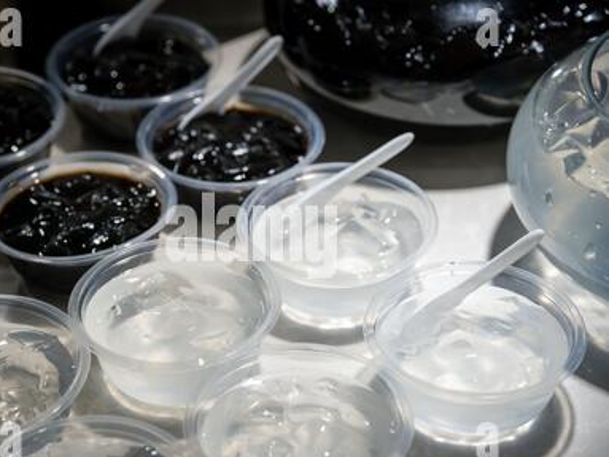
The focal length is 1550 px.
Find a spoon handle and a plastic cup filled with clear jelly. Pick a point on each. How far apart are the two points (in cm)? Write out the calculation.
Spoon handle: at (353, 172), depth ≈ 87.0 cm
Plastic cup filled with clear jelly: at (301, 417), depth ≈ 77.6 cm
Gap across the image ≈ 13.1 cm
Depth gap = 87.0 − 77.6 = 9.4 cm
Distance = √(gap across the image² + depth gap²) = √(13.1² + 9.4²) = 16.1 cm
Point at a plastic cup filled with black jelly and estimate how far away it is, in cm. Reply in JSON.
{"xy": [75, 214], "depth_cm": 88.0}
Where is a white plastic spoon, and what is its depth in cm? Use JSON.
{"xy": [468, 285], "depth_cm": 80.1}
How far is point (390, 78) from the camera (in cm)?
89.8
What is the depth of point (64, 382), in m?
0.79
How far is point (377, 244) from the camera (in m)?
0.87
